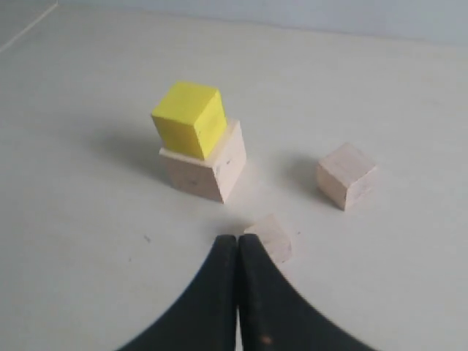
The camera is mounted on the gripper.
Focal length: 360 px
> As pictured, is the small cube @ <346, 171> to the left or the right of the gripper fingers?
right
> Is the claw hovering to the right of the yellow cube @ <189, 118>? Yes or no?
Yes
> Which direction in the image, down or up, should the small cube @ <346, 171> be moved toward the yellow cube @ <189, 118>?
up
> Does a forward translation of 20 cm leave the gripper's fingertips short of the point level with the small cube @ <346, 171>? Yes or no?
Yes
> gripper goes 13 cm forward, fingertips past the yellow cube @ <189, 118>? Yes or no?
No
